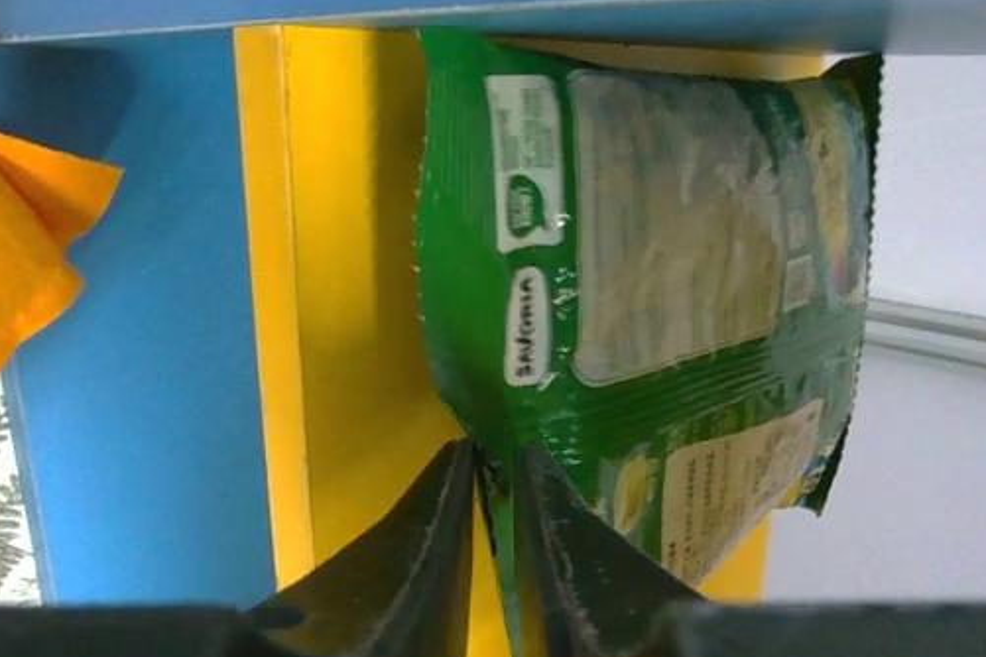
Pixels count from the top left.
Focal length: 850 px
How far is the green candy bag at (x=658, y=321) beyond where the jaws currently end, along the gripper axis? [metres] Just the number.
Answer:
0.03
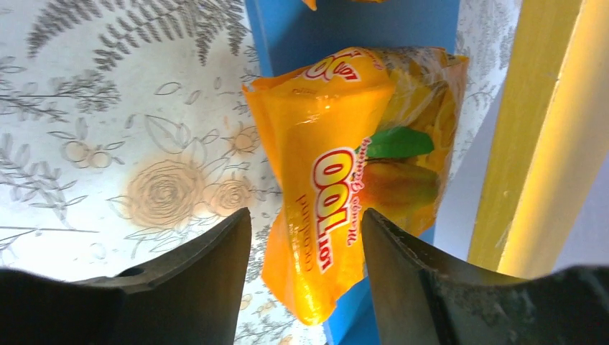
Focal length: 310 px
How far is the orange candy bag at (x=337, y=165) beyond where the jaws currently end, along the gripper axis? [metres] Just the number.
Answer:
0.01
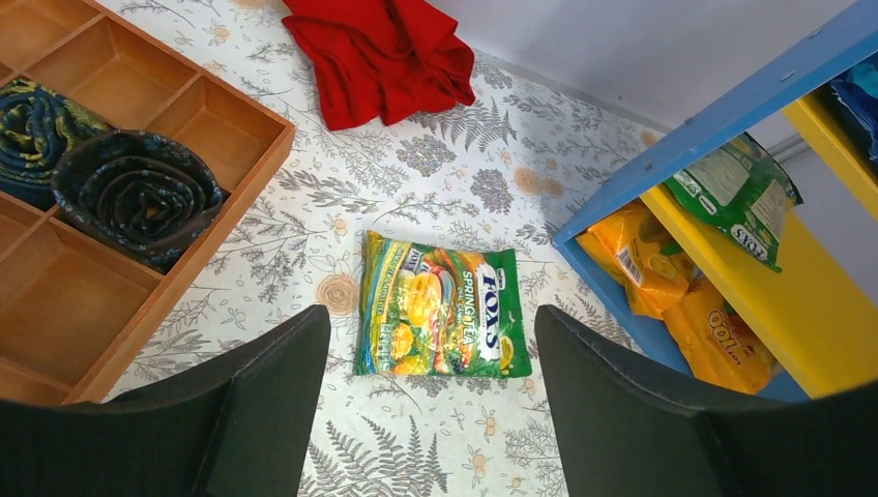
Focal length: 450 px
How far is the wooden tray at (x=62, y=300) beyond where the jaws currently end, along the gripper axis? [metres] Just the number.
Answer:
0.10
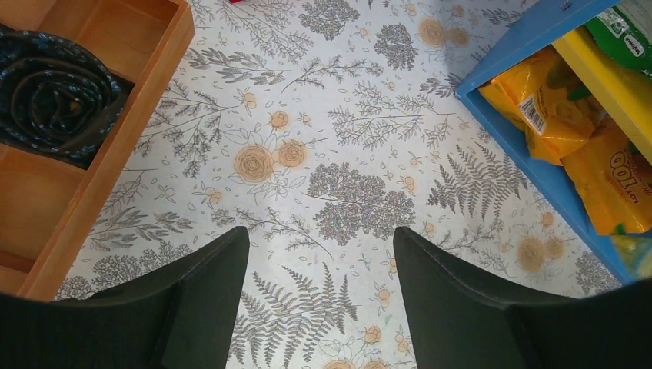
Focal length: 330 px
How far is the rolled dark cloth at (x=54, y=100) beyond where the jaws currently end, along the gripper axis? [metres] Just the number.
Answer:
0.15
